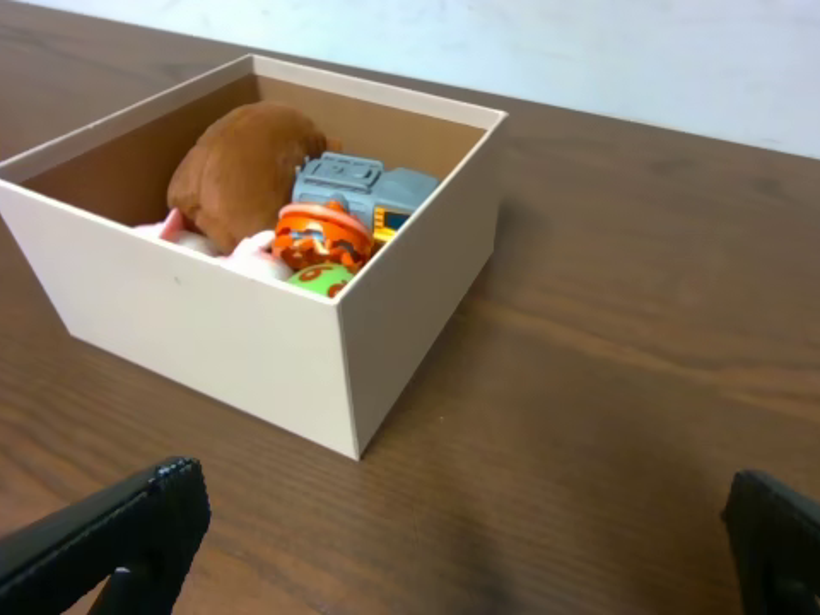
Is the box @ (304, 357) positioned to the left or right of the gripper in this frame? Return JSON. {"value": "left"}
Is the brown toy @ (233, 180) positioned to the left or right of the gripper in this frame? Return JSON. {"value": "left"}
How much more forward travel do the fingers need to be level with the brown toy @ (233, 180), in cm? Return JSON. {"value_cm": 23.0}
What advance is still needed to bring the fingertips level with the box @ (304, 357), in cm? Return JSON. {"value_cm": 12.2}
